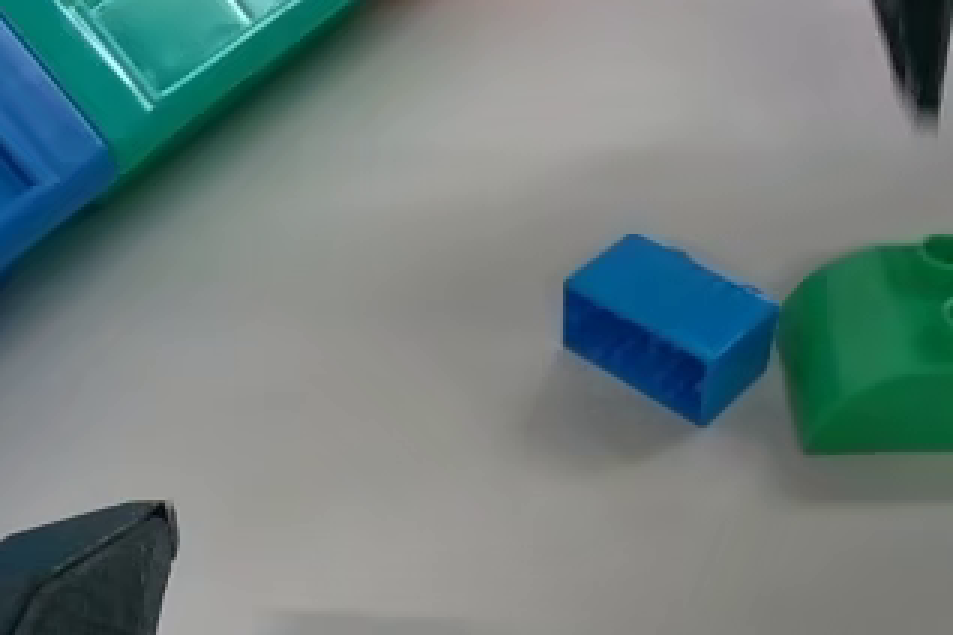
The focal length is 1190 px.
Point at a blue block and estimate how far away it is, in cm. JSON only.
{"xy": [666, 324], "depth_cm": 19.6}
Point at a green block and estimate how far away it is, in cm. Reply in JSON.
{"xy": [942, 345], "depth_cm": 18.2}
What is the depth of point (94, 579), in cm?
8.3
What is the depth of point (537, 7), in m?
0.299
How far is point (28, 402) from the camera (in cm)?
21.4
